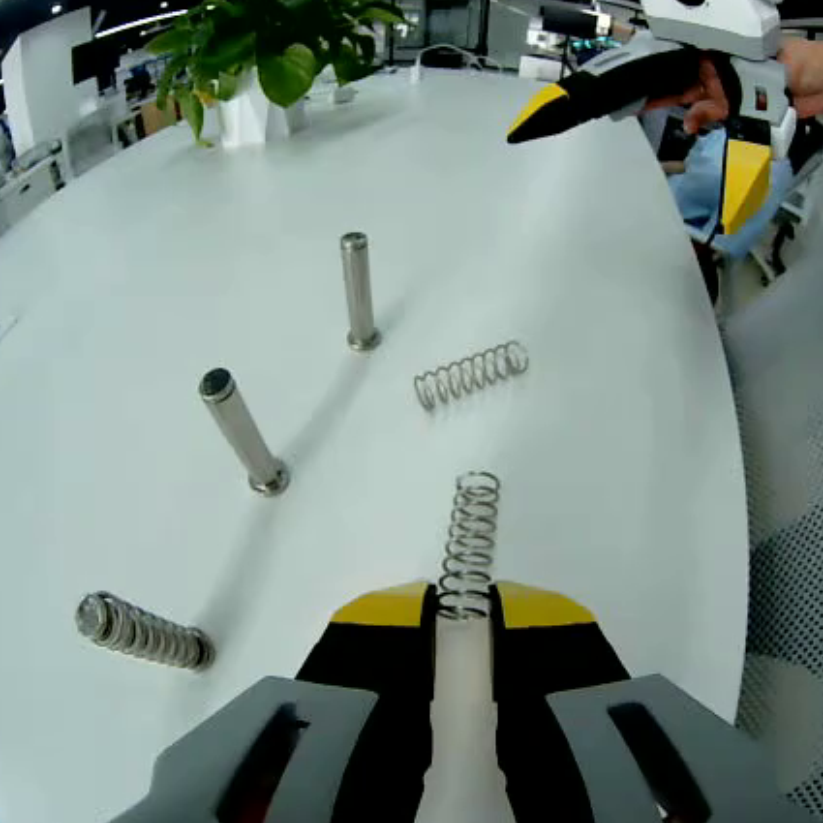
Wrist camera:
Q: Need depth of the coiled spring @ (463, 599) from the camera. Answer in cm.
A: 12.5
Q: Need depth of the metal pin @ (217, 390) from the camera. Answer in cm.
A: 10.3
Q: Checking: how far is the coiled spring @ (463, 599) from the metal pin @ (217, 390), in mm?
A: 101
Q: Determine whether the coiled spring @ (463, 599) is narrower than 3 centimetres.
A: yes
